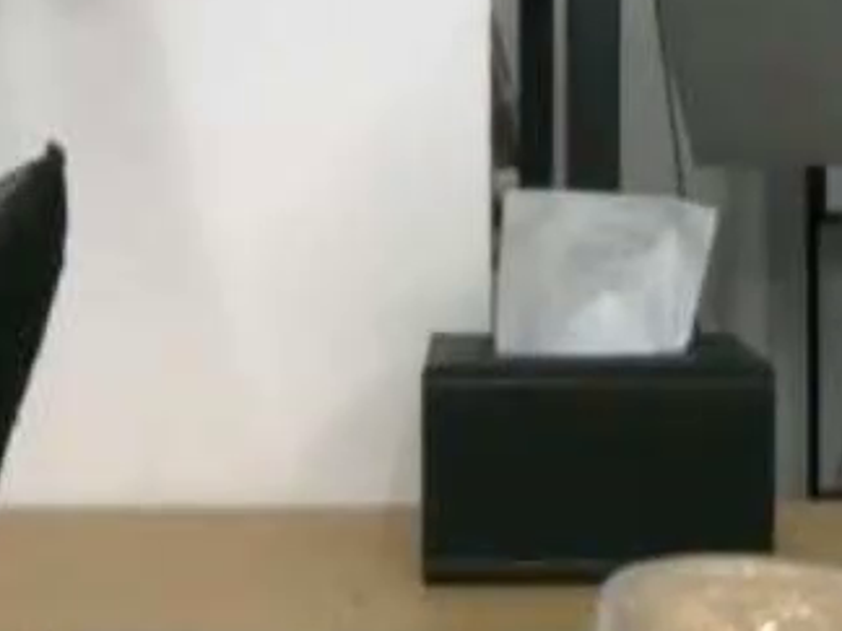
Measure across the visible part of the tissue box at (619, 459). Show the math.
Real size ≈ 19.9 cm
Opposite edges: (422, 459), (773, 459)
Size in the image = 773 - 422 = 351 px
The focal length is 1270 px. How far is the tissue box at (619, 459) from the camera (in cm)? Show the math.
Distance from the camera = focal length * real size / size in the image = 1270 * 19.9 / 351 = 72.0 cm
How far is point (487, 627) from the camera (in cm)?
66.7
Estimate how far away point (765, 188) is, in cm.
304.1
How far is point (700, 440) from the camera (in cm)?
71.8
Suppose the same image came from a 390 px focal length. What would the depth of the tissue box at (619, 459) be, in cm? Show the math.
Distance from the camera = focal length * real size / size in the image = 390 * 19.9 / 351 = 22.1 cm
